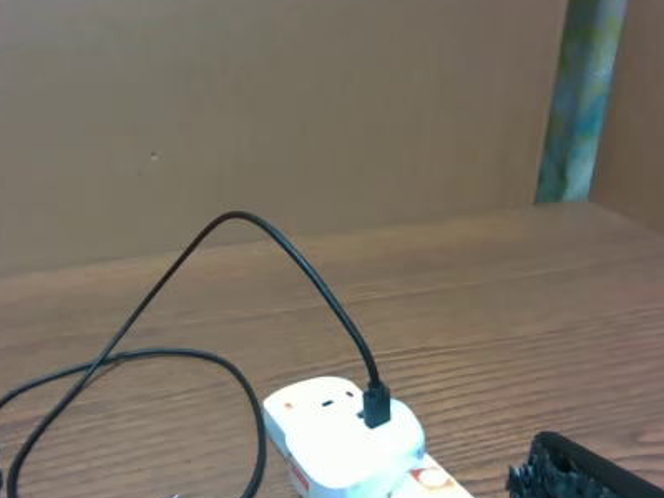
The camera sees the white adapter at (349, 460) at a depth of 10 in.
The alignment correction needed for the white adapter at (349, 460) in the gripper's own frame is 2 in right and 5 in down.
